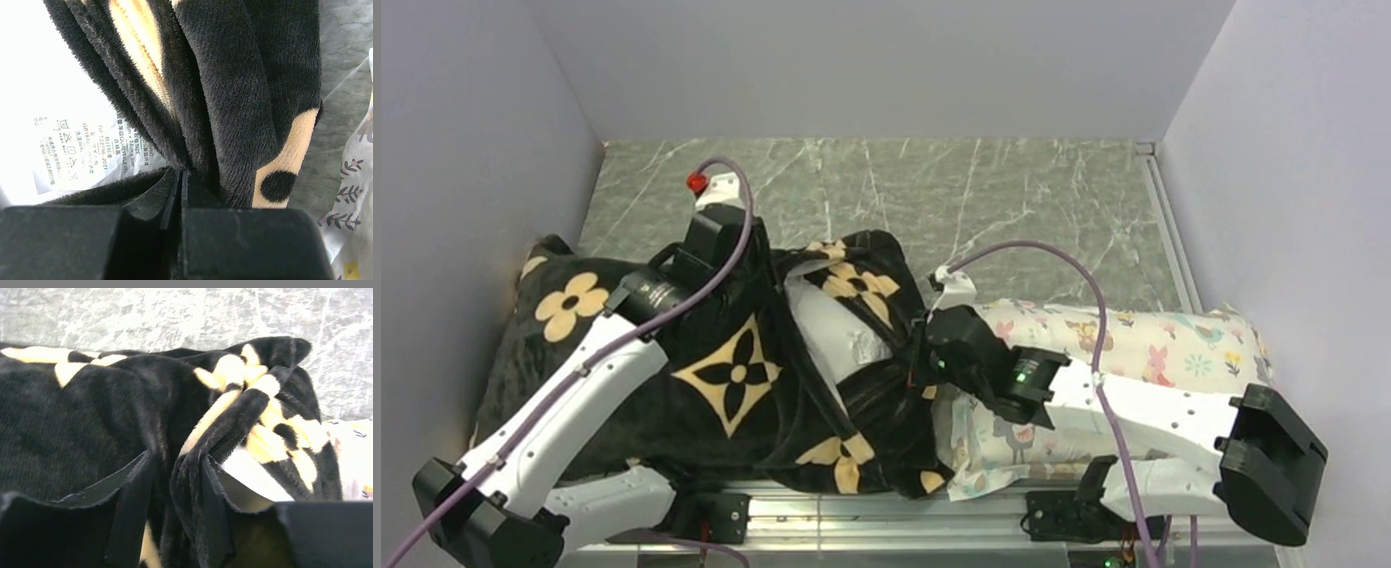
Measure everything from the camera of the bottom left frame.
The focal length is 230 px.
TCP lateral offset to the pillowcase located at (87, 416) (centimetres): 6.4 left
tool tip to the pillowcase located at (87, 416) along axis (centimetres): 2.8
